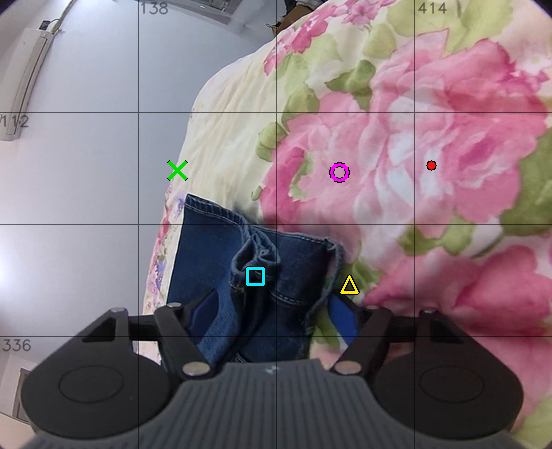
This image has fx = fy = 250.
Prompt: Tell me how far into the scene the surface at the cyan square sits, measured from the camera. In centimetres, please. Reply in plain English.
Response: I'd say 15.0 cm.

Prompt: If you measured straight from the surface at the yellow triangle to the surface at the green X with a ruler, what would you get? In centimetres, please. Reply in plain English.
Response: Straight line: 67.3 cm.

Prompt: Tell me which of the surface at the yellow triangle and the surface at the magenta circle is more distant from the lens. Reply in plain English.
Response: The surface at the magenta circle, I'd say.

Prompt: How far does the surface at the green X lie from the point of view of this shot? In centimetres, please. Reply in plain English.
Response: The camera is 69.2 cm from the surface at the green X.

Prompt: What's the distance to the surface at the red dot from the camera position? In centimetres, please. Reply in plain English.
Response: 10.2 cm from the camera.

